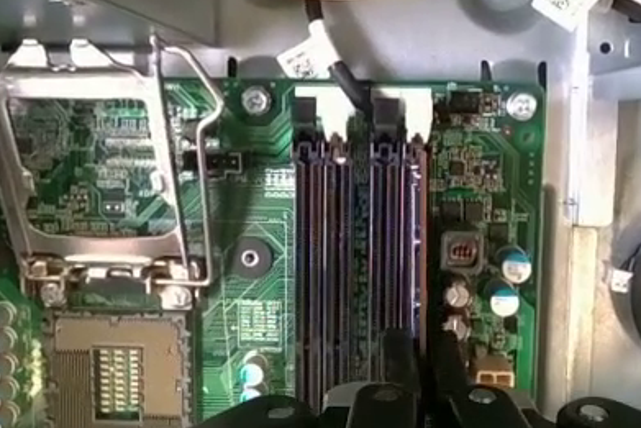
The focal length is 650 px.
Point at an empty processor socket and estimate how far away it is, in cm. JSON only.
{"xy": [122, 379], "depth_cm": 18.2}
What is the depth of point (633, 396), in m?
0.197
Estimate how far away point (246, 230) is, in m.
0.178
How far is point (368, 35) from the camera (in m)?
0.182
